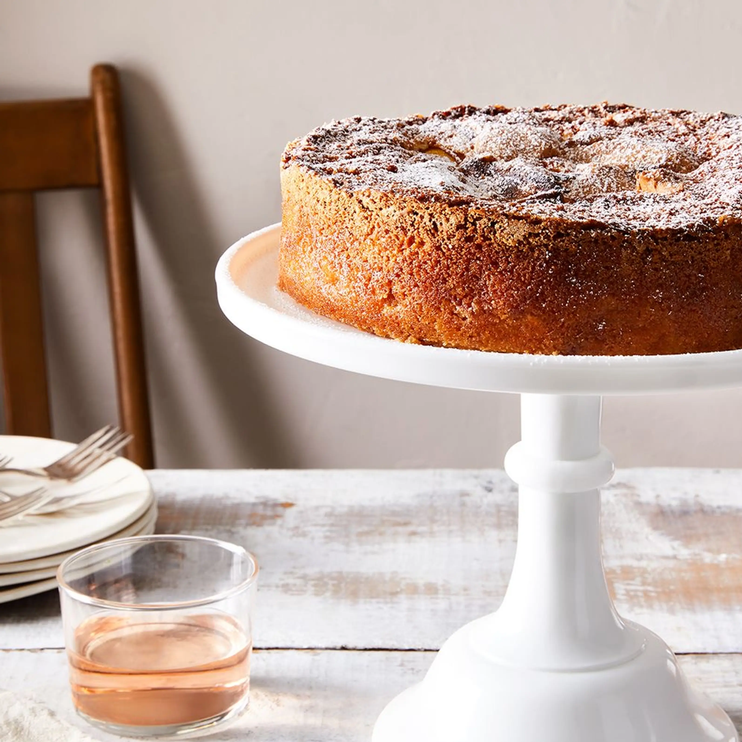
1. Which one's further back, the cake near (578, 229) or the clear drinking glass near (158, 633)? Tell me briefly.
My answer is the clear drinking glass.
2. Which one's further back, pixel (416, 138) or pixel (458, 313)? Tell me briefly.
My answer is pixel (416, 138).
3. Which one's further back, pixel (245, 484) or pixel (543, 578)? Tell me briefly.
My answer is pixel (245, 484).
4. What's the as-the-crow-flies distance from the clear drinking glass near (158, 633) to pixel (543, 578)? Tell me briefly.
Close to 168 mm.
